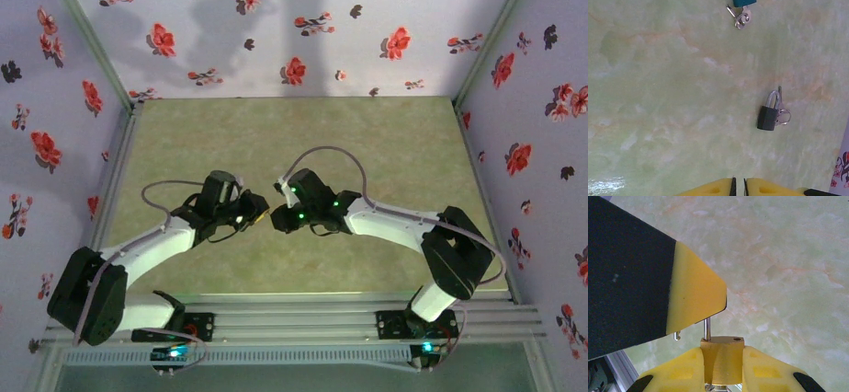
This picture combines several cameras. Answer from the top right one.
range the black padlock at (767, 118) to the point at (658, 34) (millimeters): 167
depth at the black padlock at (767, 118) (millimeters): 283
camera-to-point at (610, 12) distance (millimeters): 145
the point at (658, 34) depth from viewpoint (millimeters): 170
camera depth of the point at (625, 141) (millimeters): 169
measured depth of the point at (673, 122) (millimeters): 195
